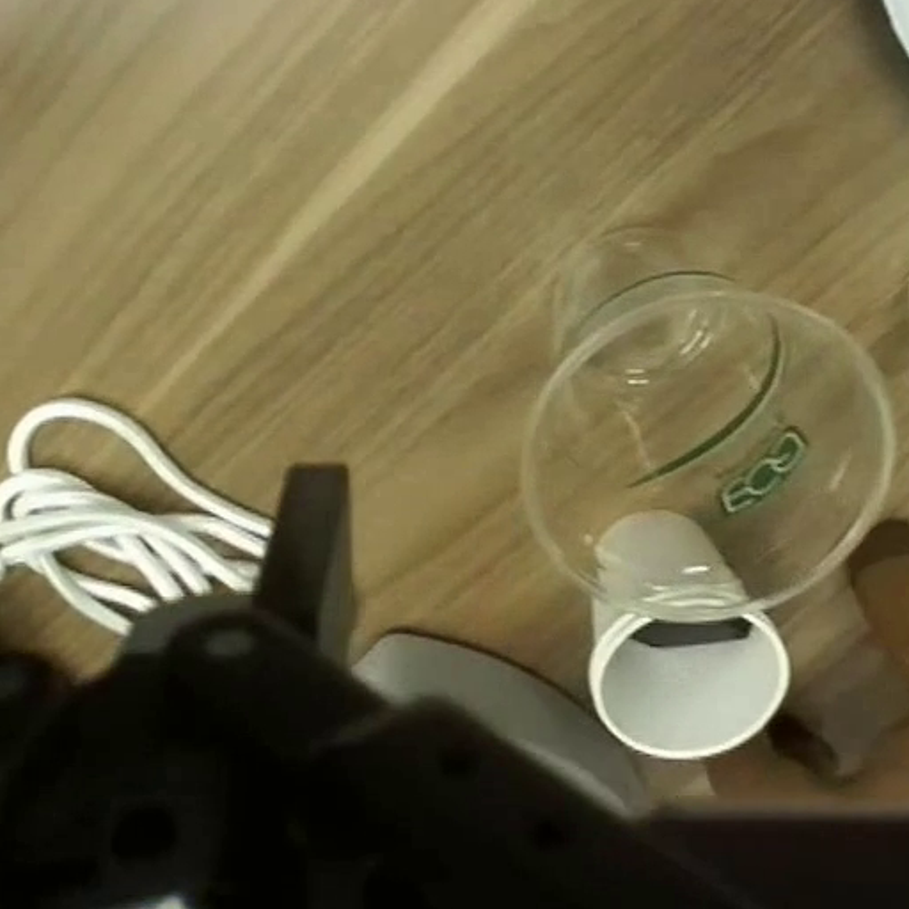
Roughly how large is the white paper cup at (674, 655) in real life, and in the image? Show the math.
Physical size ~ 7.9 cm
Endpoints: (595, 550), (742, 744)
Size in the image = sqrt((742 - 595)**2 + (744 - 550)**2) = 243 px
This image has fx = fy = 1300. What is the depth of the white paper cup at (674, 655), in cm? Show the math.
Distance = focal length * physical size / size in the image = 1300 * 7.9 / 243 = 42.3 cm
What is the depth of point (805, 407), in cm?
37.4
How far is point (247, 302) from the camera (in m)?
0.43
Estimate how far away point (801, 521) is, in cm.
36.9
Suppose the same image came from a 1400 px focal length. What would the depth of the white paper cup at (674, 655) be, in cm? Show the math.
Distance = focal length * physical size / size in the image = 1400 * 7.9 / 243 = 45.5 cm
